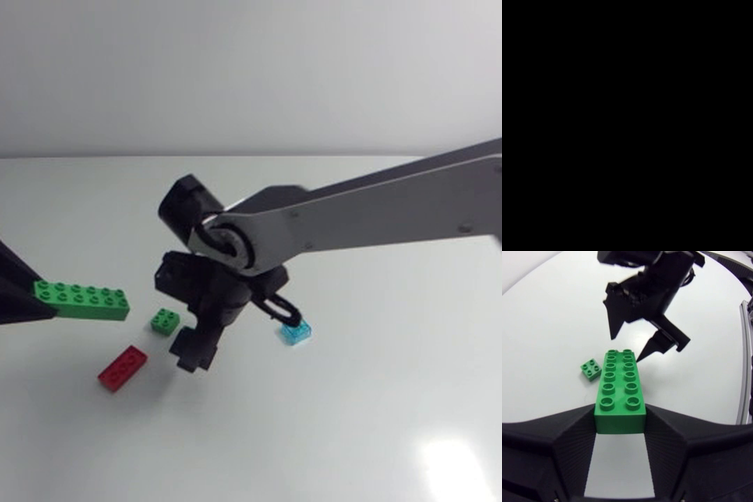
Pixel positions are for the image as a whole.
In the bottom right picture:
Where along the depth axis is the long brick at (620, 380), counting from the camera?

12.2 centimetres

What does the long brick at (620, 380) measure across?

3.1 centimetres

